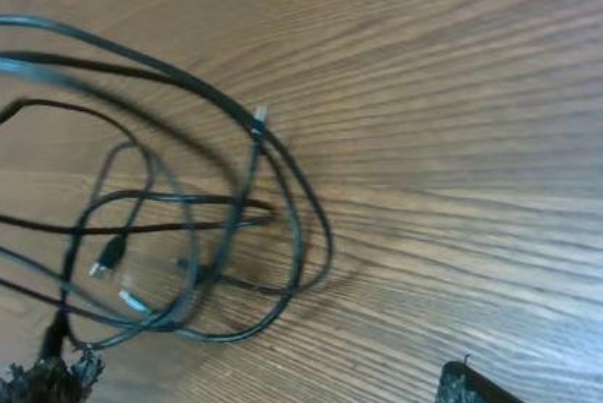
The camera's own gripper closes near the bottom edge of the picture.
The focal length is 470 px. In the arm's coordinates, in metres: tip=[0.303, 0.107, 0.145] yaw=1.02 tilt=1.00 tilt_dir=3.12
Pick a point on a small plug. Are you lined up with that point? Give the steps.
Small plug: pixel (114, 250)
Going straight down, the gripper lands at: (479, 393)
Offset right in the image: about -0.314 m
Offset up in the image: about 0.127 m
Image right, in the arm's axes = (cos(yaw), sin(yaw)) = (cos(1.02), sin(1.02)) = (0.523, 0.852)
Image up, in the arm's axes = (-sin(yaw), cos(yaw)) = (-0.852, 0.523)
Move = offset right * image right + offset up * image up = -0.314 * (0.523, 0.852) + 0.127 * (-0.852, 0.523) = (-0.272, -0.201) m
Target = tip + move = (0.303, 0.107) + (-0.272, -0.201) = (0.031, -0.094) m
Distance to move = sqrt((-0.272)^2 + (-0.201)^2) = 0.338 m
Lined up (within 0.02 m)? 0.338 >= 0.02, so no
